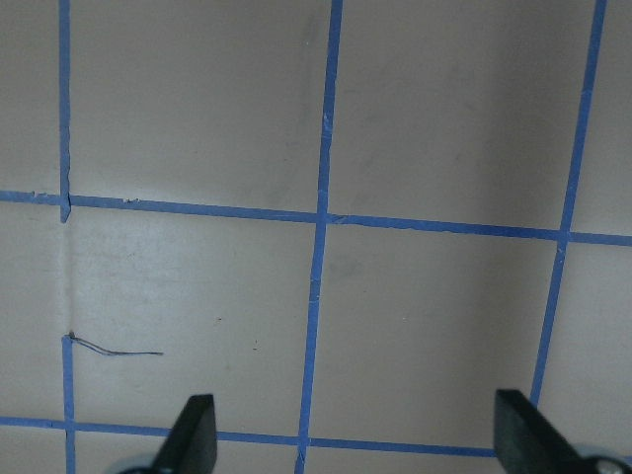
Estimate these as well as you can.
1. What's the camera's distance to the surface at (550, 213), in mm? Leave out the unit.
448
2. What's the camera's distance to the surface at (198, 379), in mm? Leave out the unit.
476
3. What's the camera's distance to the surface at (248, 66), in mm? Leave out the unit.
420
